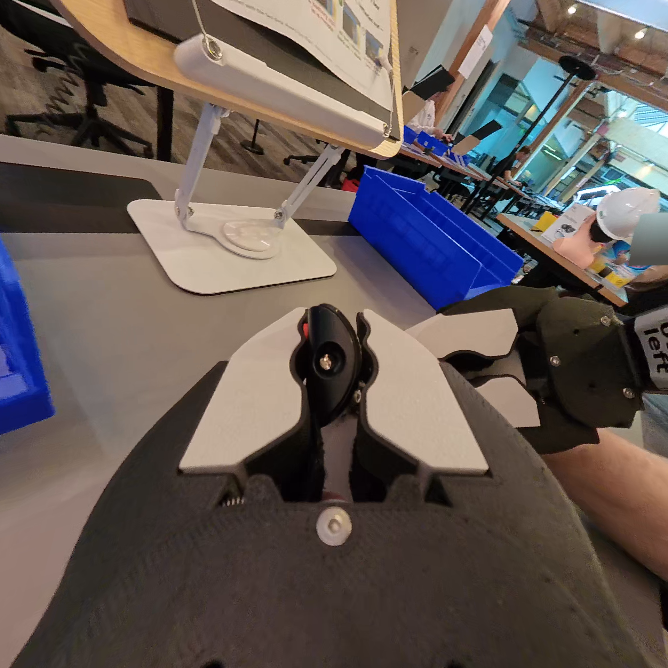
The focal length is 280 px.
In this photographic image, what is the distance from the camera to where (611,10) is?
9.104 ft

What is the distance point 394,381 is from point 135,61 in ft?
0.770

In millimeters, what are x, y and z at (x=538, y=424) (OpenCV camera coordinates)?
(108, 48, 148)

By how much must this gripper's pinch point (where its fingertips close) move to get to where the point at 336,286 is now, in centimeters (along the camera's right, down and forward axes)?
(0.3, -5.5, 24.8)

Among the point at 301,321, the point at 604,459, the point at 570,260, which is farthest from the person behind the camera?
the point at 570,260

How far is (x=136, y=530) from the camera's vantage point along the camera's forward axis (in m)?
0.052

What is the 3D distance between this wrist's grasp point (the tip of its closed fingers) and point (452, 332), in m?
0.067

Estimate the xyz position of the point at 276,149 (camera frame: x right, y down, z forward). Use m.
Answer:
(-0.665, -2.137, 3.238)

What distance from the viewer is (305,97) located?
0.222m

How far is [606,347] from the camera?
0.511 feet

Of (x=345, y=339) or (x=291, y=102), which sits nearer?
(x=345, y=339)

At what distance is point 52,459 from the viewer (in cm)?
15.4

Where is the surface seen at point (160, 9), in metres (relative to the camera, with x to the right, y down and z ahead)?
(-0.103, -0.193, 0.167)

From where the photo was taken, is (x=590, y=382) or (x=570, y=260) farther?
(x=570, y=260)

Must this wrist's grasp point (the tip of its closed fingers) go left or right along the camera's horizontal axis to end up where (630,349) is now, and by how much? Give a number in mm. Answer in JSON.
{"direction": "right", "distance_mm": 165}

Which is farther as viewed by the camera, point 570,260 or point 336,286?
point 570,260

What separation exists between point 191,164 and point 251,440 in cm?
29.8

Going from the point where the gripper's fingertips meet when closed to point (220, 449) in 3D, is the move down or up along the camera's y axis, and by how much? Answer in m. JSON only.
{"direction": "down", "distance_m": 0.038}

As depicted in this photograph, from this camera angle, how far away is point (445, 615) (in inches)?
1.56

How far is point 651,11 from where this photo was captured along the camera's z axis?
8.568 feet

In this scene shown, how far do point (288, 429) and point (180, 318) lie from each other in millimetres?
222

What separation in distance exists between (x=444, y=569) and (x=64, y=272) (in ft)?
1.043

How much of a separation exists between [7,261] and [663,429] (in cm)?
400.3

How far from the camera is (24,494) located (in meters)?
0.141

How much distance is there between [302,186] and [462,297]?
0.283 m

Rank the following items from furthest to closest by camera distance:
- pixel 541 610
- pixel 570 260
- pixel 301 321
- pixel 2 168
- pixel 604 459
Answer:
pixel 570 260 > pixel 2 168 > pixel 604 459 > pixel 301 321 > pixel 541 610

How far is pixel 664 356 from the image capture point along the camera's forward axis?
0.138m
